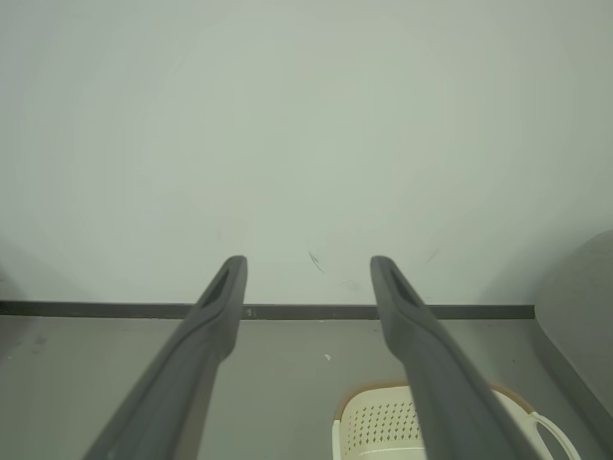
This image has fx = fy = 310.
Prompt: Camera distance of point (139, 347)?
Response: 68.4 cm

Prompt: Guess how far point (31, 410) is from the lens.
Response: 55.4 cm

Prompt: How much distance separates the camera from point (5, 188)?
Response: 59.5 cm

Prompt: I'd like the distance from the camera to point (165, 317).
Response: 75.6 cm

